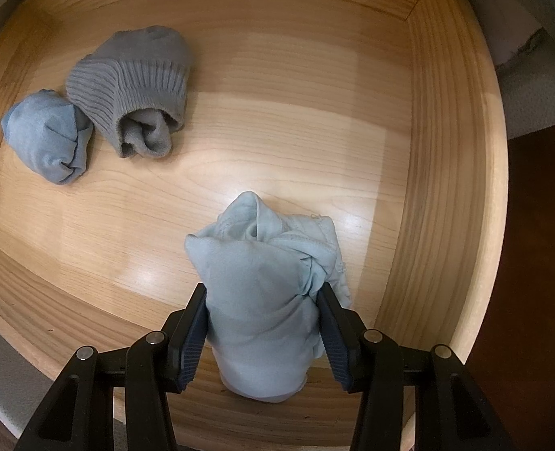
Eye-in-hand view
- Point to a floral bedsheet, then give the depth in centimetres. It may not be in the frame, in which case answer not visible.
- not visible
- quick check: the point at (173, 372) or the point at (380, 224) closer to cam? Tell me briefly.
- The point at (173, 372).
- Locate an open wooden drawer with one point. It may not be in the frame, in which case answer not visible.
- (441, 121)
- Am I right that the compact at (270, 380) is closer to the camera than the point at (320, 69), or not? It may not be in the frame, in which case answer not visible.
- not visible
